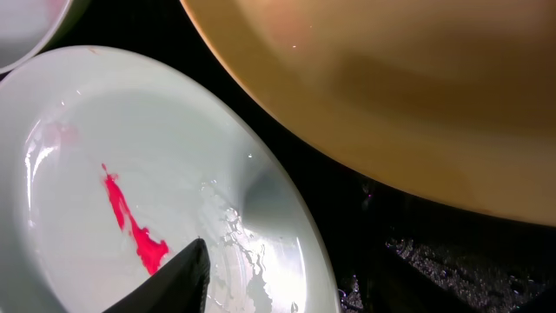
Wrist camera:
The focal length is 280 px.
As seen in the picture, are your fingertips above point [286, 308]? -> Yes.
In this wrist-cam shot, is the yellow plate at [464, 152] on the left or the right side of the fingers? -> Going by the photo, right.
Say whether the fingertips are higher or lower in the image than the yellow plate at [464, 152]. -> The fingertips are lower in the image.
